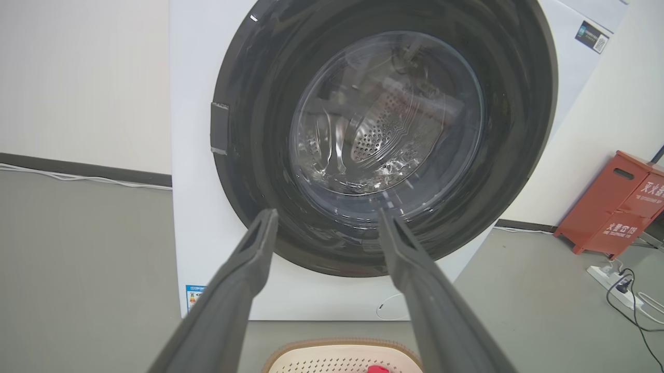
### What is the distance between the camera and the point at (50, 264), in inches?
~22.1 inches.

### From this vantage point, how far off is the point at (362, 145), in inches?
~16.1 inches.

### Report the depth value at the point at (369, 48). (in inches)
~12.1 inches.

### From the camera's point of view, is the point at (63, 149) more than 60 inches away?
No.

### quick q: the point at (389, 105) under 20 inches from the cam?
Yes.

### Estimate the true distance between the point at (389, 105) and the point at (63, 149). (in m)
~1.154 metres.

